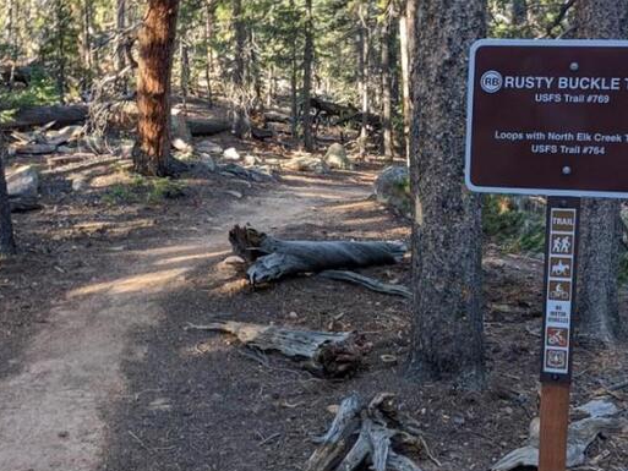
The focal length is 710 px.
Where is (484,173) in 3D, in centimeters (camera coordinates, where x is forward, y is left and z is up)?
(333, -81, 30)

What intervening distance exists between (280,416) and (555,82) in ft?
10.8

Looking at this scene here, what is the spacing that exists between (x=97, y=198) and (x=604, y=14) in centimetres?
973

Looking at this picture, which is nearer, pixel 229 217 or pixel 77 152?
pixel 229 217

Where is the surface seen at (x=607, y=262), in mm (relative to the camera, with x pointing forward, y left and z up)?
(6326, -2700, -247)

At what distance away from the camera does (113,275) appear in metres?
9.39

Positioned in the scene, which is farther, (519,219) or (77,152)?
(77,152)

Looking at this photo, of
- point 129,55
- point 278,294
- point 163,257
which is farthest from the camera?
point 129,55

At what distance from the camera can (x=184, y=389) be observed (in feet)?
20.1

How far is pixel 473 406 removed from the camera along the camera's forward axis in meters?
4.93

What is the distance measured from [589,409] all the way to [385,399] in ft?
5.04

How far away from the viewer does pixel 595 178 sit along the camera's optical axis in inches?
125

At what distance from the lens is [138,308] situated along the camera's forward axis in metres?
8.10

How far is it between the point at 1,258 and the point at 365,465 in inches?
264

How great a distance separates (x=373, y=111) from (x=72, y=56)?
475 inches

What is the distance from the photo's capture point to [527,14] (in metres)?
10.7

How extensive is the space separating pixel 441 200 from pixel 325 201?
11.2 m

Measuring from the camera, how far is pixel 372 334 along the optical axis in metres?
6.86

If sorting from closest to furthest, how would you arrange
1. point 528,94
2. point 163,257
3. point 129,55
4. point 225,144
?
1. point 528,94
2. point 163,257
3. point 129,55
4. point 225,144

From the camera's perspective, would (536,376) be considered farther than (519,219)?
No

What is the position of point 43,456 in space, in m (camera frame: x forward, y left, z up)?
(5.16, 1.88, -1.55)

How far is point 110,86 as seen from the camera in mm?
15822

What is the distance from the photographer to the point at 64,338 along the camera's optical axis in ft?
24.1
